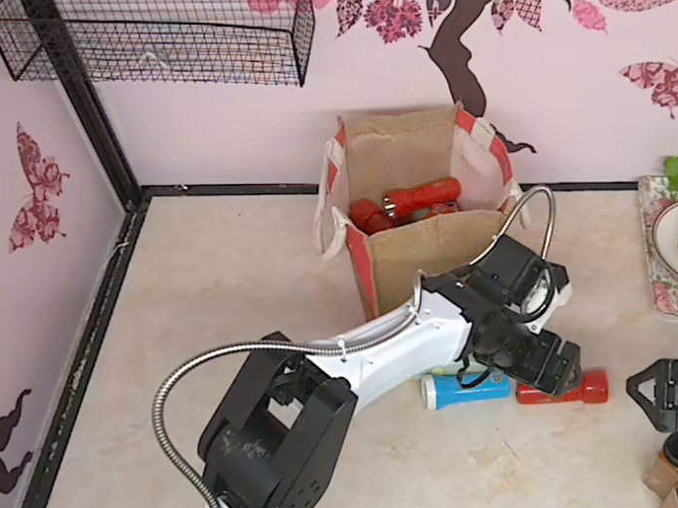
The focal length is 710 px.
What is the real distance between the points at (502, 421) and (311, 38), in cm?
57.9
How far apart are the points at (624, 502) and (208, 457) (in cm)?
55.1
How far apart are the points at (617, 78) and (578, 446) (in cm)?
57.9
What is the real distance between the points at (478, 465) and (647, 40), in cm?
67.0
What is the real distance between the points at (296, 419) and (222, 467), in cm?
8.5
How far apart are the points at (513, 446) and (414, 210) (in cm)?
38.5
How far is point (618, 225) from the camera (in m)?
1.182
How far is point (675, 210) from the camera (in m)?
1.172
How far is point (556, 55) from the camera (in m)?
1.109
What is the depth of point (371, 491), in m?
0.900
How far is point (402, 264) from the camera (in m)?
0.883
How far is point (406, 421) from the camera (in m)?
0.960
